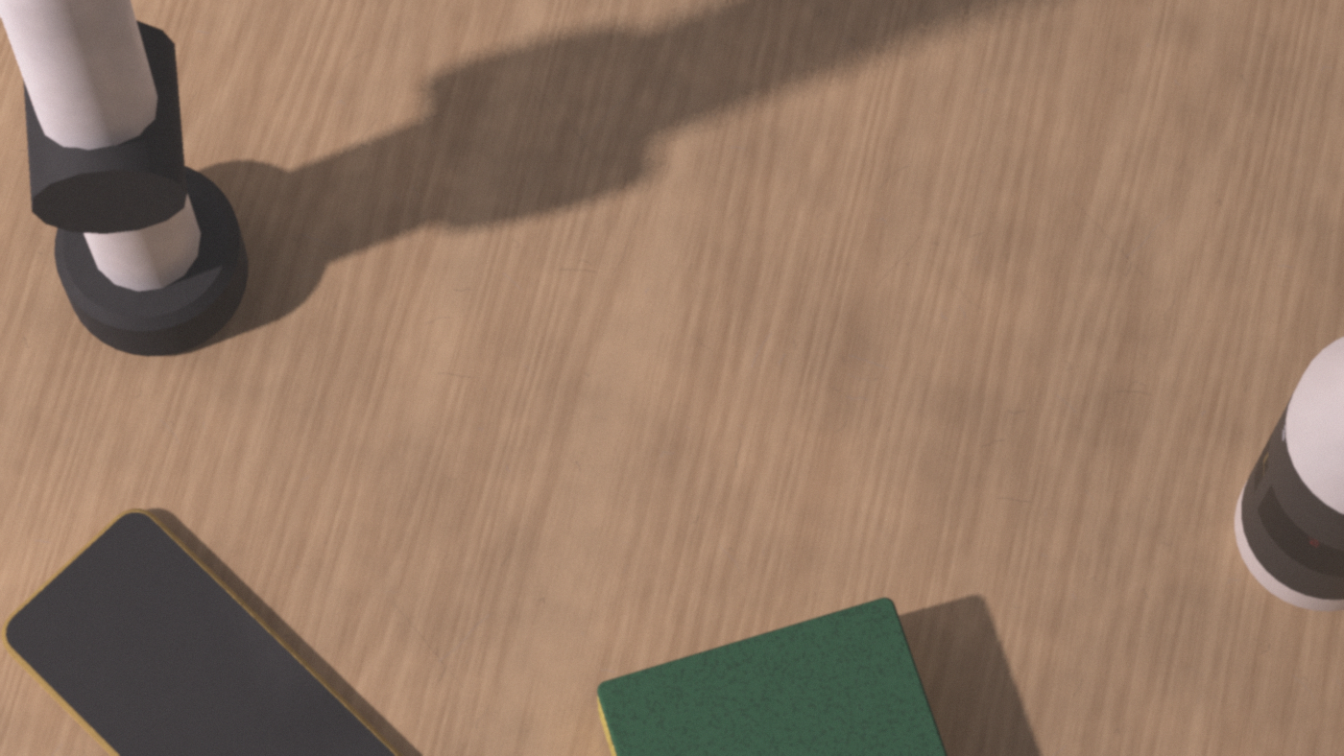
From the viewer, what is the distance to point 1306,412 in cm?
112.9

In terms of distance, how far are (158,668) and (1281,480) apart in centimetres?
41.4

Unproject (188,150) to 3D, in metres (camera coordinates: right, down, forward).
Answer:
(-0.191, -0.090, 1.303)

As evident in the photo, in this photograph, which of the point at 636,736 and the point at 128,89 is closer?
the point at 128,89

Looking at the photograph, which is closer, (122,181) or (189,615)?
(122,181)

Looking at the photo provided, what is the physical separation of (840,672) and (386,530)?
0.18 m

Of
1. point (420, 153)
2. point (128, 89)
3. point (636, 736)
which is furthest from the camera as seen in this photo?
point (420, 153)

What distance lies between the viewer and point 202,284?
124.5 cm

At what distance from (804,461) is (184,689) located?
9.77 inches

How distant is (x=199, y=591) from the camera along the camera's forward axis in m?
1.23

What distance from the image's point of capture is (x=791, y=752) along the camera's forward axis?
118.7 cm

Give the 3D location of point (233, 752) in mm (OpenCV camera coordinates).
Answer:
(-160, 137, 1210)

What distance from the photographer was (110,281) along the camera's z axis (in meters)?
1.25

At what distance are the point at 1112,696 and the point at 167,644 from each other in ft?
1.15

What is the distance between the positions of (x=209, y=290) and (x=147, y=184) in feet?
0.38

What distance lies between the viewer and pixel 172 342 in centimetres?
125.8

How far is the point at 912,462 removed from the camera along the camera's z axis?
4.132 ft

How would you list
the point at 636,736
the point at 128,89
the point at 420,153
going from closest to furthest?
1. the point at 128,89
2. the point at 636,736
3. the point at 420,153

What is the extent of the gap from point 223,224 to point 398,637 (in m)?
0.17

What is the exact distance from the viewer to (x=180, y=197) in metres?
1.15

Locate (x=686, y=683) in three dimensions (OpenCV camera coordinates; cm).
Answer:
(0.5, 11.1, 119.5)

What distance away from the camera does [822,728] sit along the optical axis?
3.903 ft
